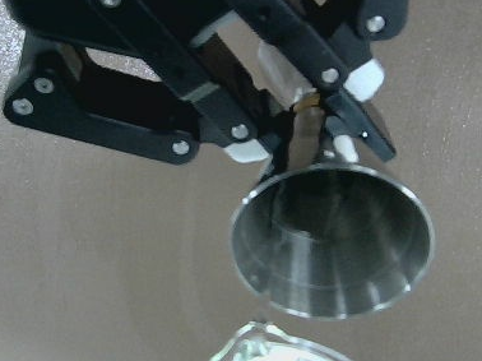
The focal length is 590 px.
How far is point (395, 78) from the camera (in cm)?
32.7
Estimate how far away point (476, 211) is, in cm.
34.3
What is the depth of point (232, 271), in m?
0.400
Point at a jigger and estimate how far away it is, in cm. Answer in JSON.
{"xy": [332, 246], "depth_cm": 16.1}
